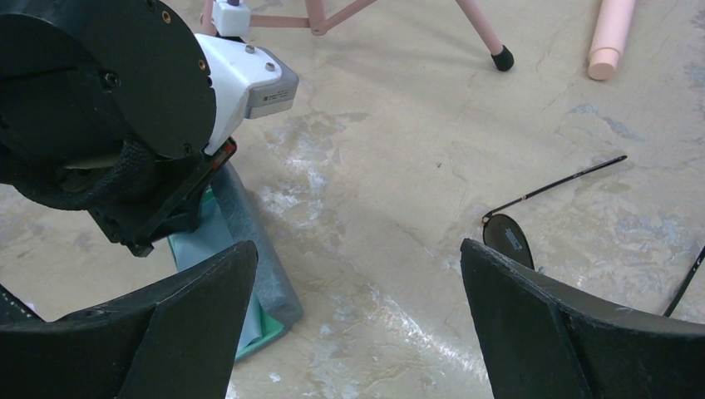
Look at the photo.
* **depth to the black sunglasses near (509, 239):** 0.28 meters
* **far object the surface at (406, 102) vs the surface at (358, 290):** The surface at (406, 102)
* **measured depth of the surface at (642, 191):** 0.34 meters
* **the surface at (84, 38) z distance from camera:** 0.10 meters
* **the surface at (603, 42) depth value:** 0.39 meters
* **measured depth of the surface at (242, 28):** 0.23 meters
* **lens-to-surface at (498, 161) distance:** 0.36 meters
